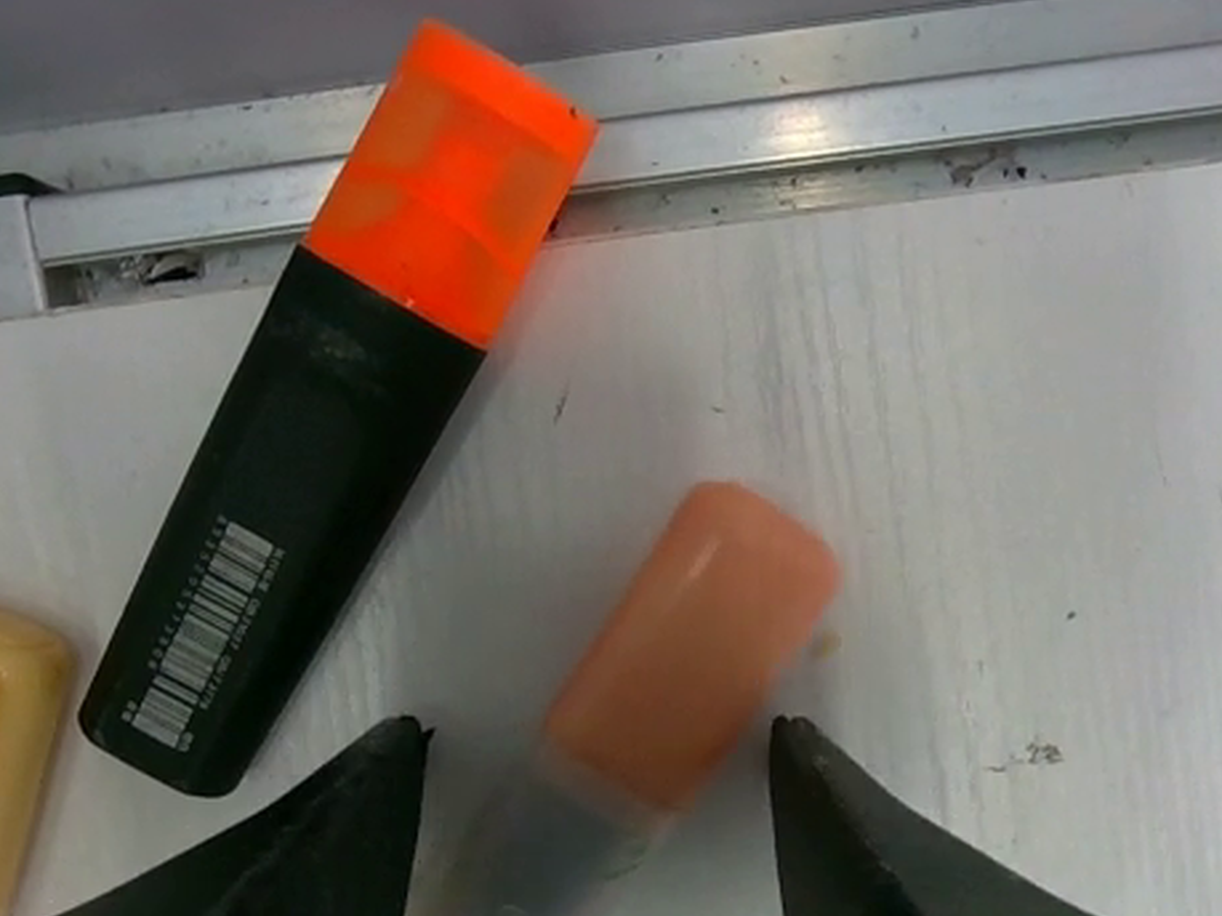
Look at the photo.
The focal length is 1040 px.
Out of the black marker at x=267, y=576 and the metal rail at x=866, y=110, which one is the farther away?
The metal rail.
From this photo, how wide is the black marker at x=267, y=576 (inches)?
About 1.0 in.
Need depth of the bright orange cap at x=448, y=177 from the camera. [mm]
About 127 mm.
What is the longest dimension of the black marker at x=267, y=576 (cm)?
About 10.4 cm.
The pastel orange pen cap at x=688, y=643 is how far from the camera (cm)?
About 14.4 cm.
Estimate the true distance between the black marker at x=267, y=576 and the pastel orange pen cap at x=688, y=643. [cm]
About 5.6 cm.
